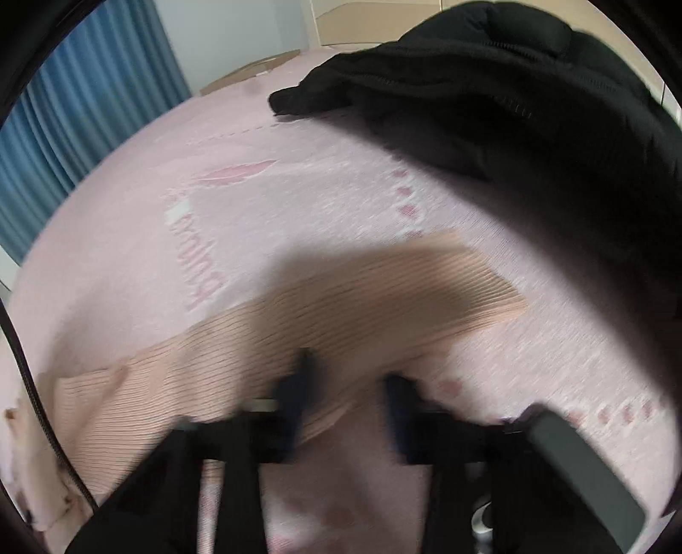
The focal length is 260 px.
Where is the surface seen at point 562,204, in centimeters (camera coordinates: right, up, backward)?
(12.8, 5.0, -10.8)

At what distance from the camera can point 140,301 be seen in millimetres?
166

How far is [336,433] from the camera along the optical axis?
0.104m

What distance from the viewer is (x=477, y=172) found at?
16.3cm

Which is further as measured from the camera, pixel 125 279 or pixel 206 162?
pixel 206 162

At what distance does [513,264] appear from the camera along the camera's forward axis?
13.3 centimetres

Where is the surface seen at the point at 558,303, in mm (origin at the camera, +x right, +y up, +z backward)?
(123, -7, -114)

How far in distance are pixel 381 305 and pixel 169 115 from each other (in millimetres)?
1109

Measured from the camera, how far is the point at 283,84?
1.500ft

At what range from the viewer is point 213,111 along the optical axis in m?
0.449

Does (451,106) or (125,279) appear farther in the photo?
(125,279)

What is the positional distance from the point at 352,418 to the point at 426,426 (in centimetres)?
4.4

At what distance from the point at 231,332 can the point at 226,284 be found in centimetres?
3.6

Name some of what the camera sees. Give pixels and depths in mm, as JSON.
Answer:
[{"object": "black garment", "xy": [511, 106], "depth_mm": 88}, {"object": "ribbed beige sleeve", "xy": [362, 298], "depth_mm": 136}]

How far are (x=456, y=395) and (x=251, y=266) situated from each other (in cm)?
14.0

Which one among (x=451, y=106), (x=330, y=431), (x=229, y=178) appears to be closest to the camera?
(x=330, y=431)

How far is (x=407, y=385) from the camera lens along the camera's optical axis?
0.299ft

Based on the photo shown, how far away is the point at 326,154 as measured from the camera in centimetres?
22.5
